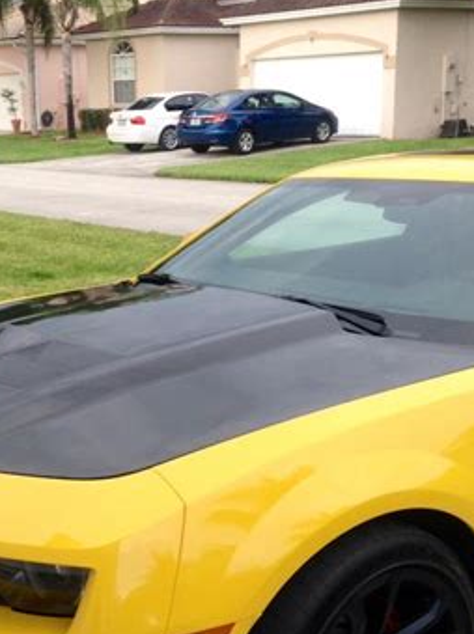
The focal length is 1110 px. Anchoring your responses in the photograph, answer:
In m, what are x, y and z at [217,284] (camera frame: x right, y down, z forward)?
(-0.06, -0.10, 3.61)

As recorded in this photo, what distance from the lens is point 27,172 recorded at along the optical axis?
22.9 metres

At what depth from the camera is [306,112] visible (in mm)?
27223

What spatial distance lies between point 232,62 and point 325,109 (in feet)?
25.5

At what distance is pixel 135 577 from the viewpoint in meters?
1.98

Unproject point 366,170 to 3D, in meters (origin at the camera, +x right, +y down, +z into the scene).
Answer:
(0.44, -0.50, 3.93)

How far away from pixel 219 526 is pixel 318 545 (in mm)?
232

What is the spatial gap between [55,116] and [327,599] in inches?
1481

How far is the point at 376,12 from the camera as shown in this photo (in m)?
27.9

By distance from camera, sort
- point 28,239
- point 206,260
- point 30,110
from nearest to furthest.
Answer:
point 206,260 → point 28,239 → point 30,110

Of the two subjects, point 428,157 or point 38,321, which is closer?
point 38,321

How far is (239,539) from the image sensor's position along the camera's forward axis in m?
2.09

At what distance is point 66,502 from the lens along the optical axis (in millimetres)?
2063

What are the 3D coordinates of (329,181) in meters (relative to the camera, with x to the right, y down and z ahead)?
(0.32, -0.47, 3.99)

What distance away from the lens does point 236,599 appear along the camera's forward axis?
2064 millimetres

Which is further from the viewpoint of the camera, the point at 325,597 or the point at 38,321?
the point at 38,321

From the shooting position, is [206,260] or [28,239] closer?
[206,260]

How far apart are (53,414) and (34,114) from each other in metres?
34.6

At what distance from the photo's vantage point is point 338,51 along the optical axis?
29.1 m

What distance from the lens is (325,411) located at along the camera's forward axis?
96.0 inches

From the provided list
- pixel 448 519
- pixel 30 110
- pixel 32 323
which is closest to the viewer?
pixel 448 519

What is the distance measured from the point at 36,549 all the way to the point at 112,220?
12.1m

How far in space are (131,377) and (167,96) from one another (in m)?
26.8
